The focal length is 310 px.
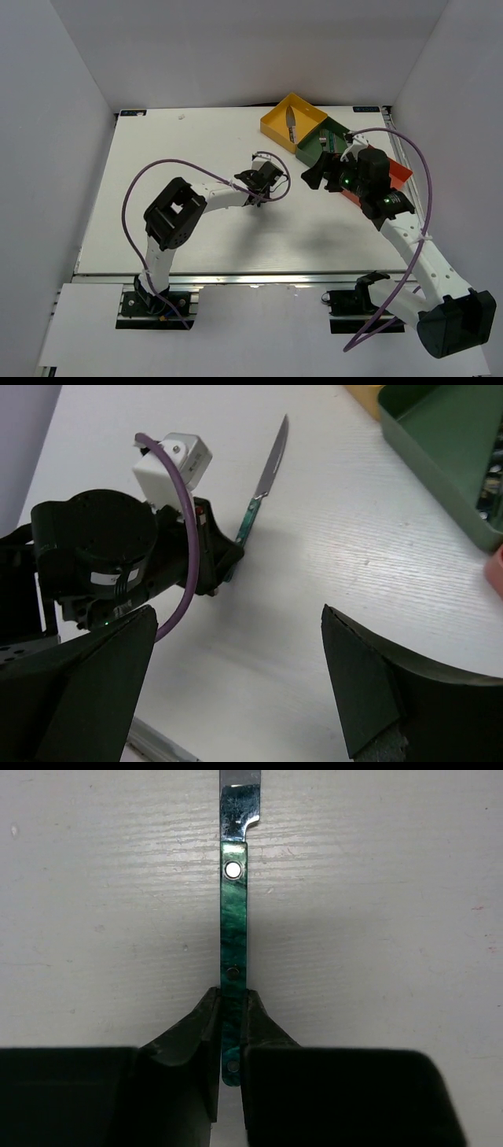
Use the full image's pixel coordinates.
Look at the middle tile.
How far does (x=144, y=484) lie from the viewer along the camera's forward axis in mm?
269

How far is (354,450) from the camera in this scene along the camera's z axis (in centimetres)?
35.8

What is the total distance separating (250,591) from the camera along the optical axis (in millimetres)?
387

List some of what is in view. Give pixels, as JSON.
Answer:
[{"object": "purple cable", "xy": [189, 503]}]

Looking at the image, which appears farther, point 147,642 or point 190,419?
point 190,419

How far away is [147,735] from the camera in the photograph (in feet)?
1.38

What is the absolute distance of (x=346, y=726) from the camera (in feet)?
0.36

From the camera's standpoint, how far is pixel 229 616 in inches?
15.51

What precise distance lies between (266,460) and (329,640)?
13.03 inches

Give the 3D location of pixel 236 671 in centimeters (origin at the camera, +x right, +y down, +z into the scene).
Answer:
(-1.9, 11.4, 37.7)

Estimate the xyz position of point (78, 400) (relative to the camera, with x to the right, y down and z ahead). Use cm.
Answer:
(-37.2, -38.0, 65.3)

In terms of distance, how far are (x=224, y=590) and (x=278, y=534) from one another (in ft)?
0.33

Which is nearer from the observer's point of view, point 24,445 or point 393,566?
point 393,566

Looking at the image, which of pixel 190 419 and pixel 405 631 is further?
pixel 190 419

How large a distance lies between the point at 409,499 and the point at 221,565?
8.52 inches

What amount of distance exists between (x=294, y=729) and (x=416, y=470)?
30.2 centimetres

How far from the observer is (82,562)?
0.602 feet

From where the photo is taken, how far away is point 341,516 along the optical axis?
352 mm
